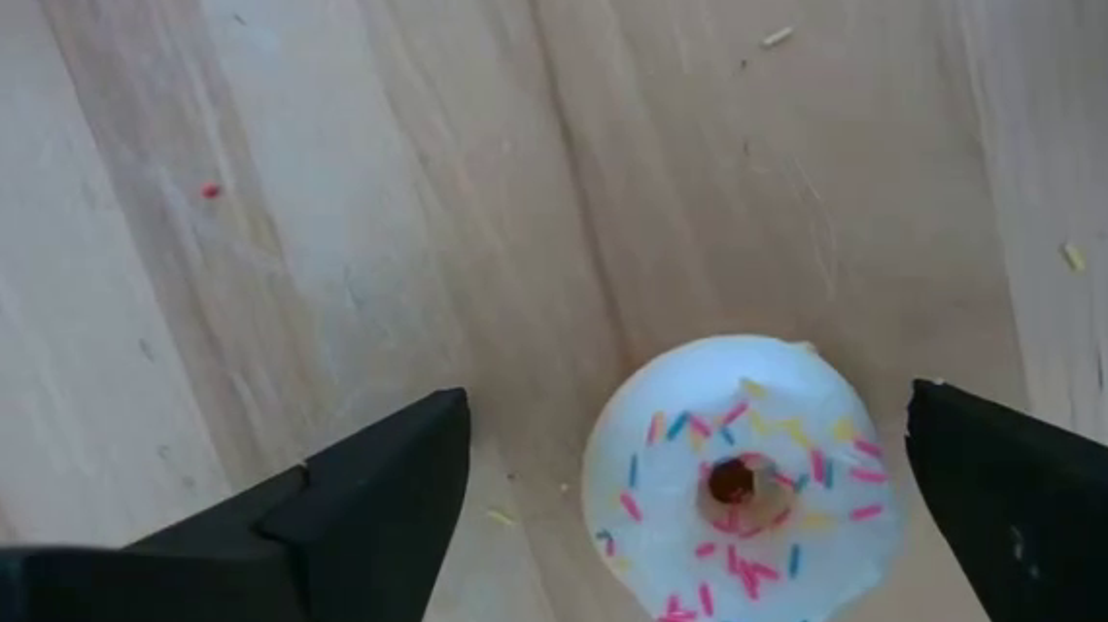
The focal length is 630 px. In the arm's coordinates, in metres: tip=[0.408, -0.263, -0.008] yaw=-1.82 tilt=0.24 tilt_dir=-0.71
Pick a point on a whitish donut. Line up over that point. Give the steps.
Whitish donut: at (743, 484)
Spot straight below the gripper: (683, 399)
Offset right in the picture: about 0.007 m
Offset up in the picture: about -0.010 m
Picture right, in the arm's axes = (cos(yaw), sin(yaw)) = (cos(-1.82), sin(-1.82)) = (-0.247, -0.969)
Picture up, in the arm's axes = (-sin(yaw), cos(yaw)) = (0.969, -0.247)
Move = offset right * picture right + offset up * picture up = 0.007 * (-0.247, -0.969) + (-0.010) * (0.969, -0.247) = (-0.011, -0.004) m
Goal = tip + move = (0.408, -0.263) + (-0.011, -0.004) = (0.397, -0.267) m
Distance to move = sqrt((-0.011)^2 + (-0.004)^2) = 0.012 m
Lined up to begin with (within 0.02 m)? 0.012 < 0.02, so yes
